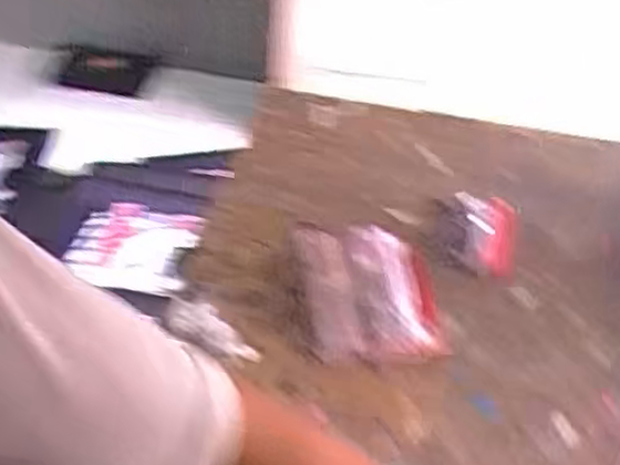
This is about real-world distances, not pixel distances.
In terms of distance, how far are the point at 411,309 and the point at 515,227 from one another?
0.144 metres

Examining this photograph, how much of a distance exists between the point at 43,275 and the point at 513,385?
45.7cm

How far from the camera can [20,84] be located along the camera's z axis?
2.220 metres

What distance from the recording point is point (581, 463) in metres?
0.598

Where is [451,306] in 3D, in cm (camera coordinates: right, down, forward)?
(12.4, 6.5, 70.7)

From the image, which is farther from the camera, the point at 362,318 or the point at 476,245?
the point at 476,245

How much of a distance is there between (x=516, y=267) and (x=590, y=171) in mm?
198

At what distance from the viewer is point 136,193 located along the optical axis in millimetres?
1767

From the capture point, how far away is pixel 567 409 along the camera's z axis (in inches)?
25.04

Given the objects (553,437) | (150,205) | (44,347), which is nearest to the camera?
(44,347)

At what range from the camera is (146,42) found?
7.468 feet

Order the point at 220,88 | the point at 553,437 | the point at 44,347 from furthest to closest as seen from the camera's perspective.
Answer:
the point at 220,88, the point at 553,437, the point at 44,347

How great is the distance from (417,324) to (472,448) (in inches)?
4.26

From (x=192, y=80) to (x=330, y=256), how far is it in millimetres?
1532

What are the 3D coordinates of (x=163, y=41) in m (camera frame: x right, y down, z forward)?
(-0.417, -0.543, 2.248)

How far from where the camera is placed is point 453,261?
2.423 feet

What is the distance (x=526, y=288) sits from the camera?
727 millimetres

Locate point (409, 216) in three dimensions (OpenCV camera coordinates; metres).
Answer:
(0.099, -0.016, 0.804)

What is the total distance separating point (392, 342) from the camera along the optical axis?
653 mm

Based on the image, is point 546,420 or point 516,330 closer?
point 546,420

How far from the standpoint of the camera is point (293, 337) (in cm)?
67.0

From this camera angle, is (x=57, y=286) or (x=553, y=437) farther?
(x=553, y=437)

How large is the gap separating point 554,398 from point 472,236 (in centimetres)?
17.7
